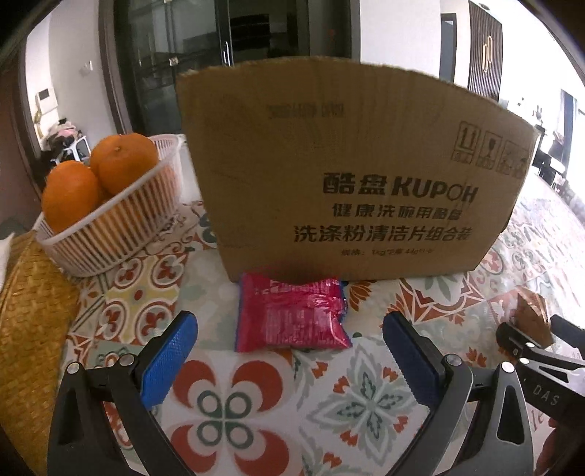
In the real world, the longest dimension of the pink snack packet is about 74 millimeters.
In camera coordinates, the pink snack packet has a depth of 134 millimeters.
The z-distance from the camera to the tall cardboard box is 104 millimeters.
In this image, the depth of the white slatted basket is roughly 169 millimeters.
